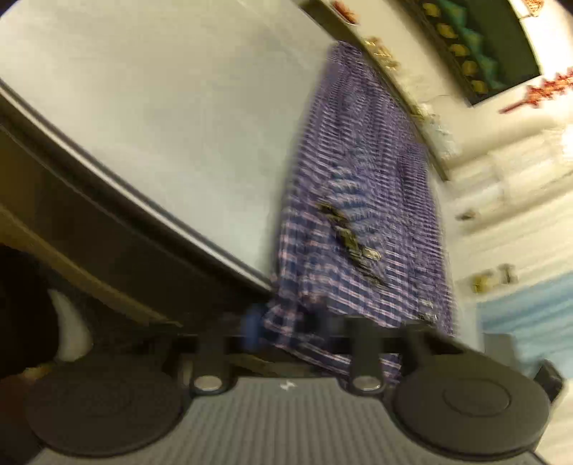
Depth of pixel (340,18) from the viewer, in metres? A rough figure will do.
Its depth is about 1.16 metres.
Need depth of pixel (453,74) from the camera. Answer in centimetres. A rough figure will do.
Somewhere near 140 centimetres.
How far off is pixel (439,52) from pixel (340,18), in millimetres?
Just about 808 millimetres.
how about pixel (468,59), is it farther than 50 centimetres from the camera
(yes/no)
Yes.
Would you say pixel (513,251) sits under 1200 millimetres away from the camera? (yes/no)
No.
